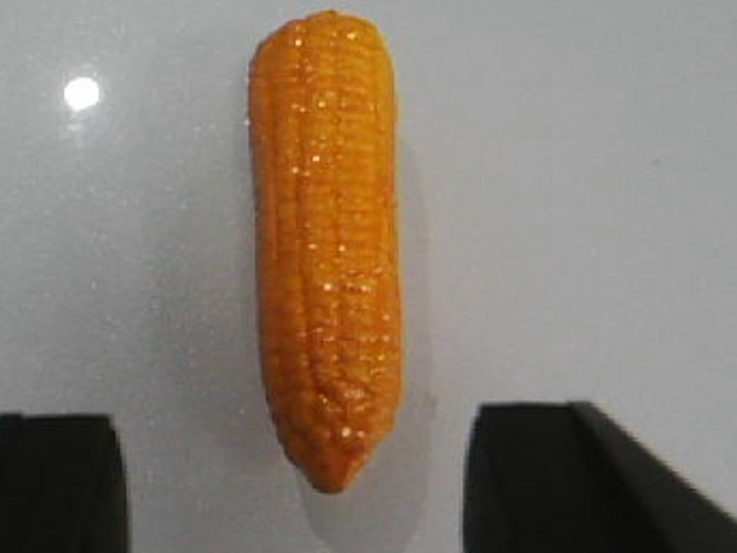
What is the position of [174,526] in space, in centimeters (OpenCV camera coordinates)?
(-5.4, 6.9, 29.5)

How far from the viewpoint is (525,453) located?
10.7 cm

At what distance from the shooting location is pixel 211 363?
310 mm

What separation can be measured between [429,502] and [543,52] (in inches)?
5.99

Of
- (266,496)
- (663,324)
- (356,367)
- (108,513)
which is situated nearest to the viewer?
(108,513)

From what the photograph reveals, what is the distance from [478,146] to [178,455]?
134 millimetres

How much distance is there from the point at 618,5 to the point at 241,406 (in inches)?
7.30

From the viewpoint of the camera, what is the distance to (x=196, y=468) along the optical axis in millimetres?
300

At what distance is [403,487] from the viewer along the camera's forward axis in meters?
0.302

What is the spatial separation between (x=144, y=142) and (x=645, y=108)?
16.2cm

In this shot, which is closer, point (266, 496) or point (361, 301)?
point (361, 301)

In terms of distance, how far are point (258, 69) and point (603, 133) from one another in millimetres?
115

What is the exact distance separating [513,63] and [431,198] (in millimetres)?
57

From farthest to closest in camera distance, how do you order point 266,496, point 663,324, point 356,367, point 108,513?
1. point 663,324
2. point 266,496
3. point 356,367
4. point 108,513

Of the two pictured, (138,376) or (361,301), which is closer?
(361,301)

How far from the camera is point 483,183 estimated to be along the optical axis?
33.5 cm

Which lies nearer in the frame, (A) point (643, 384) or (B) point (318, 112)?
(B) point (318, 112)

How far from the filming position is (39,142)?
332 millimetres

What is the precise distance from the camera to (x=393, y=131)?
0.304m

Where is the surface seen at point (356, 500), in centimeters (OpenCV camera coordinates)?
(-0.4, 6.2, 30.0)

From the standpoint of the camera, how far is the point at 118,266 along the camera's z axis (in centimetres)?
31.9

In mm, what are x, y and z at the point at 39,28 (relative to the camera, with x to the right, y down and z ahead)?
(-111, -84, 346)

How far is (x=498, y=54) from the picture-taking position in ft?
1.156
